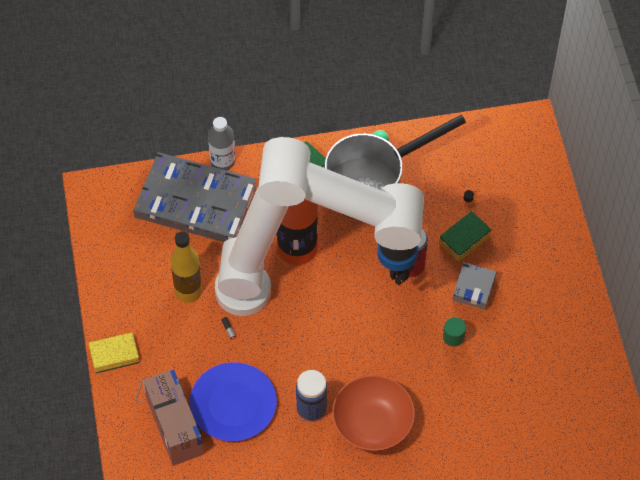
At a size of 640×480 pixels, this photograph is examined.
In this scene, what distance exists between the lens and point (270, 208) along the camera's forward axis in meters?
3.648

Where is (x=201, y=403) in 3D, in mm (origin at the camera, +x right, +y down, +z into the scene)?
(-248, 342, 3890)

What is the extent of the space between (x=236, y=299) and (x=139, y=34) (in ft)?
5.046

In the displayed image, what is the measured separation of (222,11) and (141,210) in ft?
4.552

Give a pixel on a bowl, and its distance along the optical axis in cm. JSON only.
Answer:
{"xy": [373, 412], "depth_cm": 388.9}

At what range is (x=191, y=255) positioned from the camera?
12.743 ft

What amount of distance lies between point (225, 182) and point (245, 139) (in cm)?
100.4

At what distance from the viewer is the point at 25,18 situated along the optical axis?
209.90 inches

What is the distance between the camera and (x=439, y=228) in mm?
4117

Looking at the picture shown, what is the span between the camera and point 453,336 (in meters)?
3.929

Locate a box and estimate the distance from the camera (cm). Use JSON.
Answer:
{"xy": [173, 417], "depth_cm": 378.0}

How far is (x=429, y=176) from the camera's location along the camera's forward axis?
418.5cm

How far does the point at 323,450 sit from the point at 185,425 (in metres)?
0.297

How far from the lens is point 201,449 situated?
381.6 centimetres

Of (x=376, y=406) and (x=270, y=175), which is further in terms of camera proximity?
(x=376, y=406)

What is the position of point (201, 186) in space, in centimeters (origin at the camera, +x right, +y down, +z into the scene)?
(-26.3, -11.9, 413.0)

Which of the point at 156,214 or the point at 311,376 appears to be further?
the point at 156,214

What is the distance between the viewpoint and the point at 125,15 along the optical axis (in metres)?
5.339
